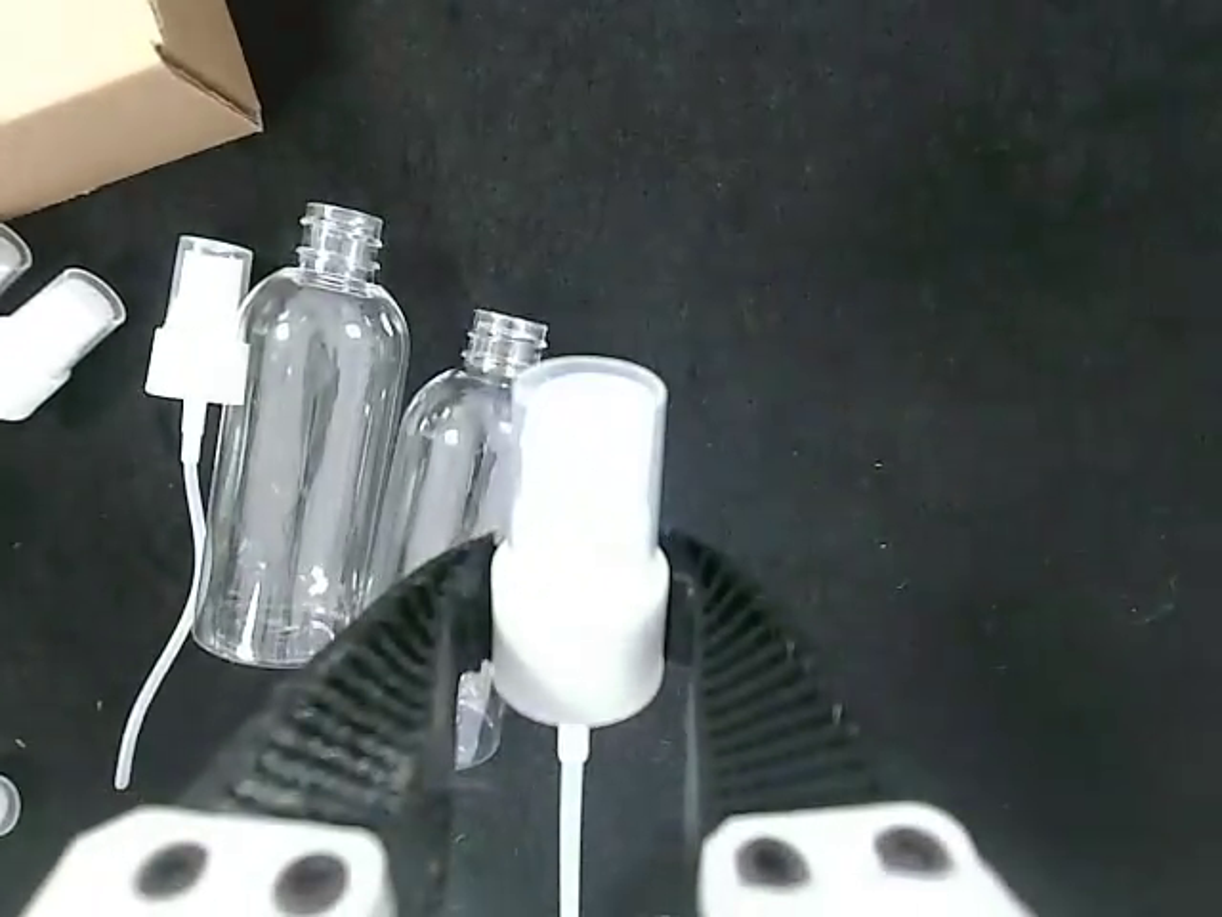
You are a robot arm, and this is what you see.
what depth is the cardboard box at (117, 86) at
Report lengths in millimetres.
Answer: It's 182 mm away.
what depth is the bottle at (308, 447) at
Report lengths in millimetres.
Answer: It's 219 mm away.
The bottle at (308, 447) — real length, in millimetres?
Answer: 119 mm or so.
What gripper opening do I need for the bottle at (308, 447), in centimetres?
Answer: I'd put it at 4.6 cm.
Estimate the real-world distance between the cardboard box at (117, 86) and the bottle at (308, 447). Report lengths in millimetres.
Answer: About 89 mm.
